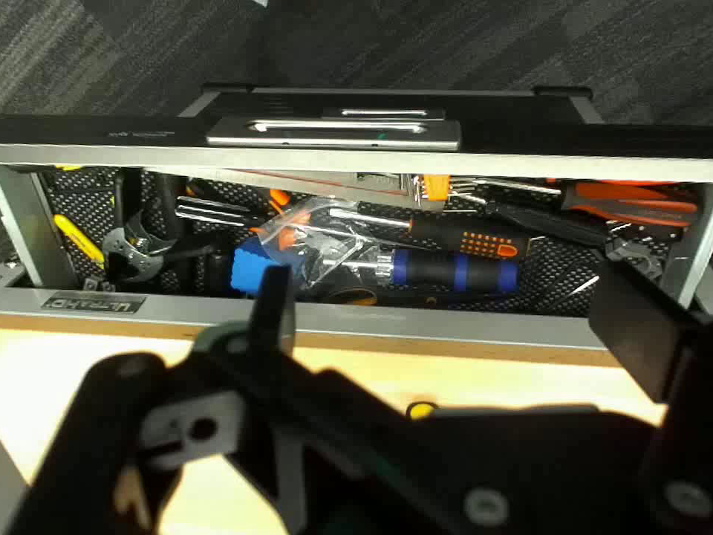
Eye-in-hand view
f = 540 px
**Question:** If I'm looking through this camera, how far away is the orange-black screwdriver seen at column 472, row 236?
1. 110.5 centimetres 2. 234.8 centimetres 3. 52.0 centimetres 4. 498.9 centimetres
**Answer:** 3. 52.0 centimetres

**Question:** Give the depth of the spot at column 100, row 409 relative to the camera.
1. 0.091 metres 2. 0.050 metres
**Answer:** 1. 0.091 metres

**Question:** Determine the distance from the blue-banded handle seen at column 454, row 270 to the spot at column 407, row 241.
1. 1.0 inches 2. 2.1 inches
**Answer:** 2. 2.1 inches

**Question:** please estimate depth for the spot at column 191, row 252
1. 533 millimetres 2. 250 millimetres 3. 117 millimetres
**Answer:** 1. 533 millimetres

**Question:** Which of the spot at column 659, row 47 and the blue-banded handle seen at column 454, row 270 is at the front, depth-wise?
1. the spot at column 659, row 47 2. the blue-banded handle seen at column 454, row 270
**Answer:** 2. the blue-banded handle seen at column 454, row 270

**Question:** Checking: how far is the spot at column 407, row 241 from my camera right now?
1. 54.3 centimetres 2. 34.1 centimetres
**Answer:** 1. 54.3 centimetres

